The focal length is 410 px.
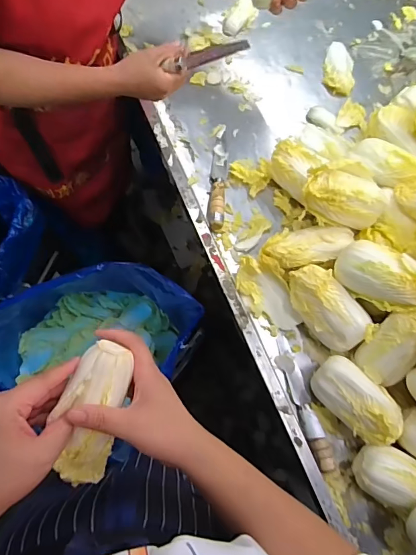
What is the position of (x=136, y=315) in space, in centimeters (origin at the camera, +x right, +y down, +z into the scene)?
(-16.5, 8.9, 92.0)

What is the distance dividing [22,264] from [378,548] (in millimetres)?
865

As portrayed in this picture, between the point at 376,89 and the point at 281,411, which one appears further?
the point at 376,89

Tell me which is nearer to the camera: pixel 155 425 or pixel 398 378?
pixel 155 425

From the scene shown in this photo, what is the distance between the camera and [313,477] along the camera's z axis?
1.909 feet

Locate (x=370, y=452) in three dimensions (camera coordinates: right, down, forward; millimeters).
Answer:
(222, 243, 577)

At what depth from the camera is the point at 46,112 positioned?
29.43 inches

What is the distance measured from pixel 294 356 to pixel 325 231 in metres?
0.204

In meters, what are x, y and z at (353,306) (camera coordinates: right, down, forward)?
(0.213, 0.044, 0.621)

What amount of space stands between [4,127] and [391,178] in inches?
26.65

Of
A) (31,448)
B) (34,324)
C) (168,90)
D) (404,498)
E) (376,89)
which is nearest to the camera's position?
(31,448)

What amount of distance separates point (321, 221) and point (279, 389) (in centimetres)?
26.4

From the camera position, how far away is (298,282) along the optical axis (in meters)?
0.640

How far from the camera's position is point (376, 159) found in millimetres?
693

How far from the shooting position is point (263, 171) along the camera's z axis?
0.735m

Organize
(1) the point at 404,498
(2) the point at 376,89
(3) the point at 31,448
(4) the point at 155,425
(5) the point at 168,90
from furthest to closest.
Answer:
(2) the point at 376,89 > (5) the point at 168,90 > (1) the point at 404,498 > (4) the point at 155,425 > (3) the point at 31,448

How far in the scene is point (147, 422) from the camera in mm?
358

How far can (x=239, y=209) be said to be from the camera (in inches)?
28.88

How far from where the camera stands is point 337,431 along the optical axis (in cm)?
62.6

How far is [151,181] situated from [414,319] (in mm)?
880

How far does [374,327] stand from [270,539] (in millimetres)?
360

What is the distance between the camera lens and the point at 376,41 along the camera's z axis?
0.870 m

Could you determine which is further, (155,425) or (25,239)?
(25,239)
